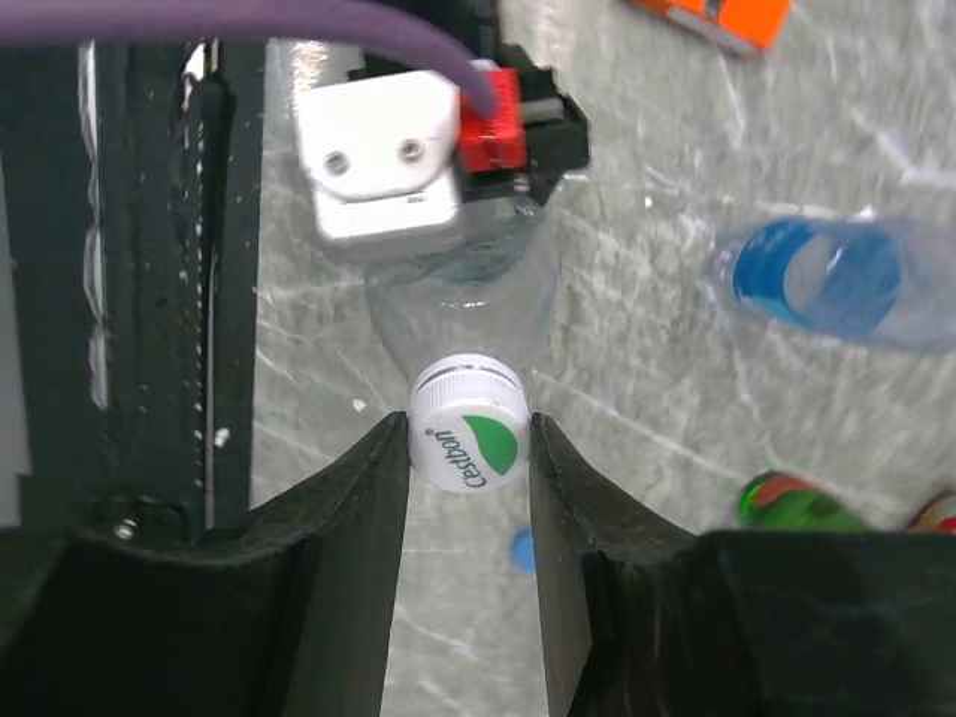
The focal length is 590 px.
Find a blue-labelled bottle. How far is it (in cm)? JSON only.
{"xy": [871, 283], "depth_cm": 26.3}
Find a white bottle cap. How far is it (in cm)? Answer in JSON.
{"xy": [469, 418], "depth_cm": 14.0}
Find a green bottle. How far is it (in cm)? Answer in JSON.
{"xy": [778, 501], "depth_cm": 41.9}
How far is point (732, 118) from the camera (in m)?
0.388
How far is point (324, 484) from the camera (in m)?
0.097
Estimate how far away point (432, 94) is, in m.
0.153
